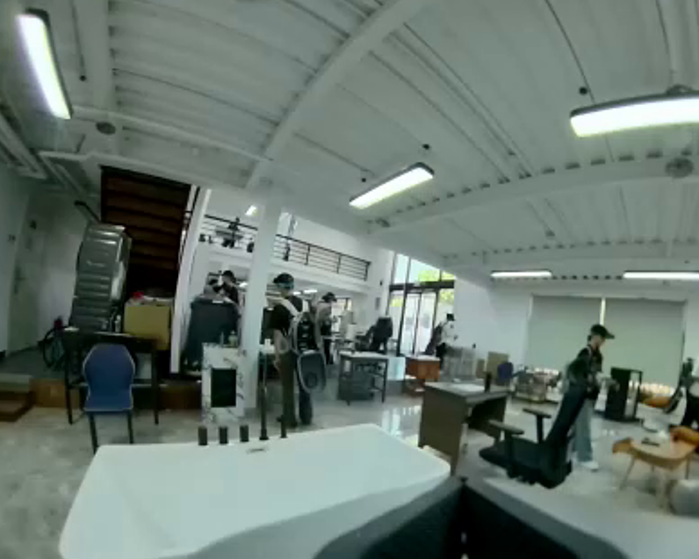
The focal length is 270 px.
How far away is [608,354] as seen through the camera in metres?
3.516

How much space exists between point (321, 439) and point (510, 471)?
1177mm

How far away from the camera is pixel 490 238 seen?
412.1cm

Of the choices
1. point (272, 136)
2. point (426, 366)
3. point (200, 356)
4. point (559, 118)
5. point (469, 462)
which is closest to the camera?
point (559, 118)

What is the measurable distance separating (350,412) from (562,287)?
4643 mm

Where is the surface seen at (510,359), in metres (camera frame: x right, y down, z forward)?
(3.201, 1.553, 4.677)

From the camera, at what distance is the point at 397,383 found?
4.937 meters

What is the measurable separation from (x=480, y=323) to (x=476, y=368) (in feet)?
3.298

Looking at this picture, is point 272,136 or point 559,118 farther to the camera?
point 272,136

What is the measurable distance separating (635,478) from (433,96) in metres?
3.898

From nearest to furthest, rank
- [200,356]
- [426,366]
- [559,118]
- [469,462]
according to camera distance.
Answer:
[559,118] < [469,462] < [200,356] < [426,366]

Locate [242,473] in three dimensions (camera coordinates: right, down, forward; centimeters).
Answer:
(-54.4, 81.1, 107.3)

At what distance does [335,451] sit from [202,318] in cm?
298.3

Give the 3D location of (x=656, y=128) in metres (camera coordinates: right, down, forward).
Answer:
(1.956, -1.292, 1.103)

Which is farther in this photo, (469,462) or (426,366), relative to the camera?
(426,366)

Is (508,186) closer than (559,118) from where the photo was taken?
No

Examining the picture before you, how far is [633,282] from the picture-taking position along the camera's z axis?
10.861ft

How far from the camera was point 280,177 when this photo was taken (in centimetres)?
371.9

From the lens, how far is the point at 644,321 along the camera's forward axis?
121.82 inches

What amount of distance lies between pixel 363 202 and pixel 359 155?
1.678 ft

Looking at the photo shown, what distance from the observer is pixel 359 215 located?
4515 mm

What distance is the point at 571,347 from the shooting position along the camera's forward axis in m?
4.034

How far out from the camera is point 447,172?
275.5cm
